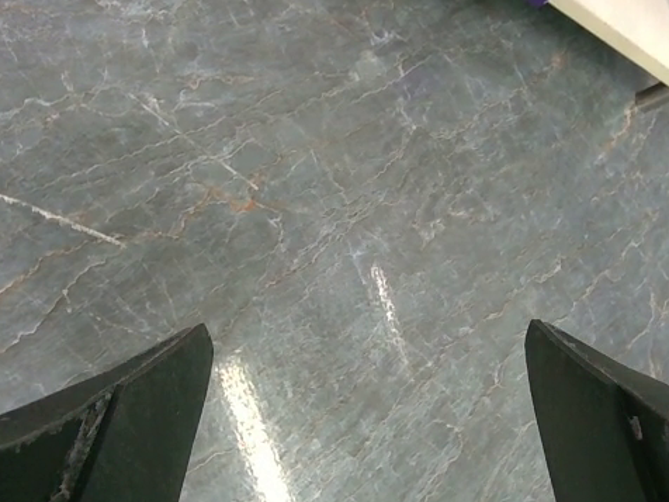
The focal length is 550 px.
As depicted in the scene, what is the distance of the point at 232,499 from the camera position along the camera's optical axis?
0.315 m

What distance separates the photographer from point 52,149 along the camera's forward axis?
311 millimetres

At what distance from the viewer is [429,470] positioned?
376 mm

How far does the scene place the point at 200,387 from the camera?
0.141m

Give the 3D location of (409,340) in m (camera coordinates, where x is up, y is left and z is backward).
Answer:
(-0.064, -0.054, -0.390)

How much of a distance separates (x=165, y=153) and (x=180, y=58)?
65 millimetres

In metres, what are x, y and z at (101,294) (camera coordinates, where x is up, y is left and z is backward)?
(-0.024, 0.126, -0.307)

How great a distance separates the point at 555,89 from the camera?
52.1cm

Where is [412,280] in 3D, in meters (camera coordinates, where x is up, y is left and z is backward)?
(-0.022, -0.058, -0.401)

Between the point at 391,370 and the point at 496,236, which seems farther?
the point at 496,236

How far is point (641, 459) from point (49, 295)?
29.1 cm

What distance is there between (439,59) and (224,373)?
0.305 metres

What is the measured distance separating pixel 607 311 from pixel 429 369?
21.5cm

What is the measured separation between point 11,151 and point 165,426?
244 mm

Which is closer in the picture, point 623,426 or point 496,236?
point 623,426

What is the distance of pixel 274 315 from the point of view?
0.349 meters

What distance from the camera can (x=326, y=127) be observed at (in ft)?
1.292

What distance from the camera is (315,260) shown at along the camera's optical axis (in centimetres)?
36.9

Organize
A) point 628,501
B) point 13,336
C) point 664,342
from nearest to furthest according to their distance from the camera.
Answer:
point 628,501
point 13,336
point 664,342

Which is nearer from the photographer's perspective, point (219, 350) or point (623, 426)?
point (623, 426)

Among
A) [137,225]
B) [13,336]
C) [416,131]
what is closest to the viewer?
[13,336]

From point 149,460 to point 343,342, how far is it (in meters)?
0.261

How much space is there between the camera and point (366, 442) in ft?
1.179
